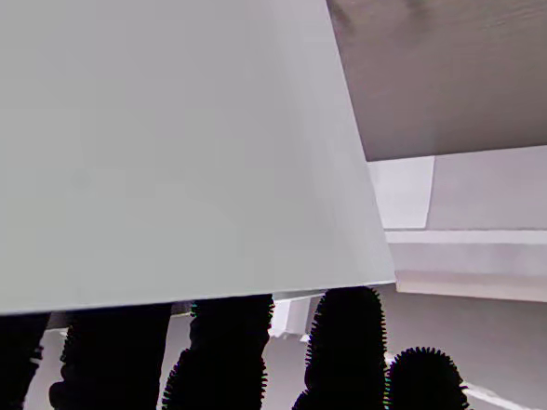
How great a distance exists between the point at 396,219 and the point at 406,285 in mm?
51

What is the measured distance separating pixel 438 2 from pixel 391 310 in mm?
228

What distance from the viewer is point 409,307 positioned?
1.225ft

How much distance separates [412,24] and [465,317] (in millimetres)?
206

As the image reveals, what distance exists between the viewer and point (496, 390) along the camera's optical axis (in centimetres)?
33.1

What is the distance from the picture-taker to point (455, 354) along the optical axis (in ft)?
1.145

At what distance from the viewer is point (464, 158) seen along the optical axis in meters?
0.397

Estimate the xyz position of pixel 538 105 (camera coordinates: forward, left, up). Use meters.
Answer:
(0.306, -0.137, 0.052)

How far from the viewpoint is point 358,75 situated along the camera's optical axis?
274 mm

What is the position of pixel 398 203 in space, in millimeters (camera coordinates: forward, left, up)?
(408, -90, 1)

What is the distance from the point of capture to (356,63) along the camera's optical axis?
0.261 m

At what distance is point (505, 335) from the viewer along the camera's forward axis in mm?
340

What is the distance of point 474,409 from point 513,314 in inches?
2.45

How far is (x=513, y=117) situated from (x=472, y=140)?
0.046m

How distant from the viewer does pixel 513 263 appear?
0.354m

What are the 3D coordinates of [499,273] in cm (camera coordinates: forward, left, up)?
(35.5, -13.9, -4.5)

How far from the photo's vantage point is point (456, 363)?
34.6cm
